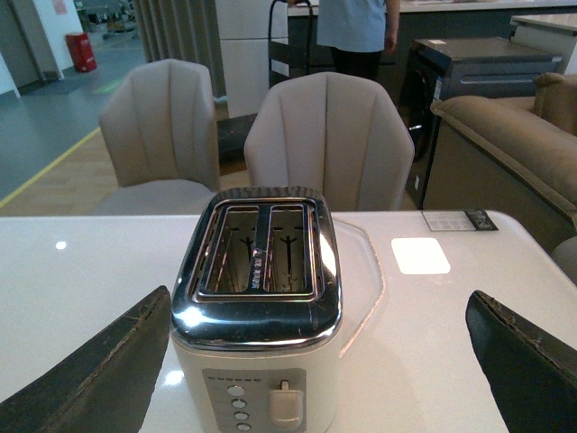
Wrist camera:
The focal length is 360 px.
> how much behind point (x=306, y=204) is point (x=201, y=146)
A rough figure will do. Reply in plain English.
Estimated 967mm.
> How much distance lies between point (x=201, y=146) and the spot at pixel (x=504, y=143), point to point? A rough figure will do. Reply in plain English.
Best guess: 1118mm.
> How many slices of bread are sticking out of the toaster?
None; its slots are empty.
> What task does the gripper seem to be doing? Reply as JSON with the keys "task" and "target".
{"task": "approaching or reaching toward an appliance on a table", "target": "toaster"}
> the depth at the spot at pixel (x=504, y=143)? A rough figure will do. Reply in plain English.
Looks like 1272mm.
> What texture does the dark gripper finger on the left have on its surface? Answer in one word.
Ridged
